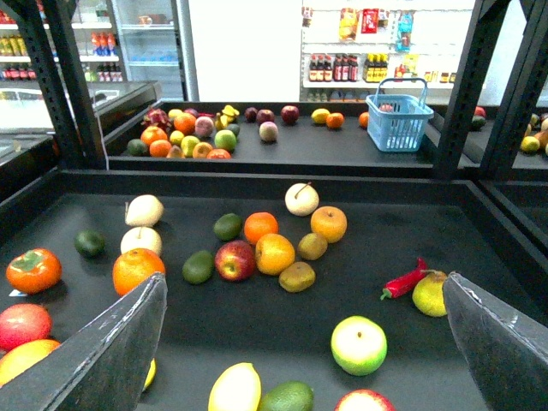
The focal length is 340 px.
1. From the camera's view, a person staring at the lemon hears 'look at the green-white apple'. Which way do they turn, left or right?
Right
2. If I'm facing the camera, should I look to my left or right of the green-white apple to find the lemon?
Right
